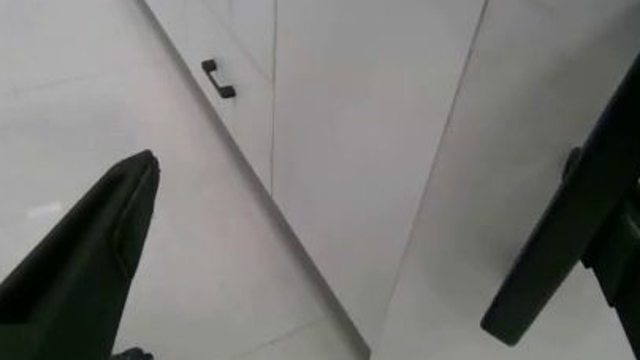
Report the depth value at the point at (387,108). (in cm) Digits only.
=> 42.3
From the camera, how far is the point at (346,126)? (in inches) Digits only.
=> 19.7
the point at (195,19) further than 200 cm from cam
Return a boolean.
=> False
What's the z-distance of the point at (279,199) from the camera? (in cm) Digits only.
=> 75.5
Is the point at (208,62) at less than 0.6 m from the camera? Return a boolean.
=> False
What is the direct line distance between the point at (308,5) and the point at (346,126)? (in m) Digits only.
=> 0.122
